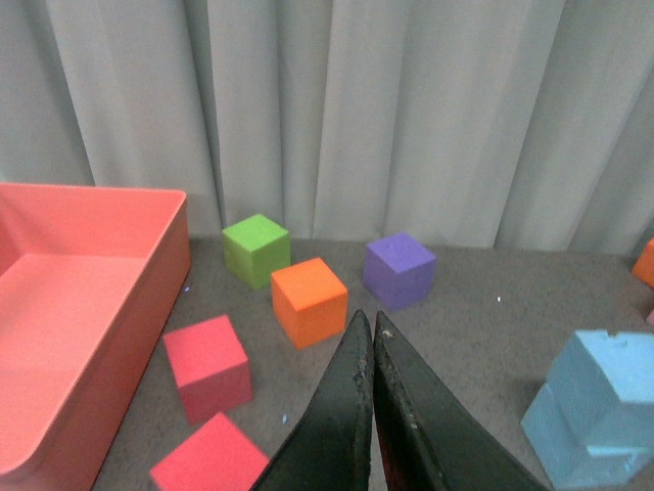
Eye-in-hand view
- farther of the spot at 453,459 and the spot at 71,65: the spot at 71,65
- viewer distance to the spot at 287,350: 16.9 in
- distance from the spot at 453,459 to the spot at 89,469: 13.2 in
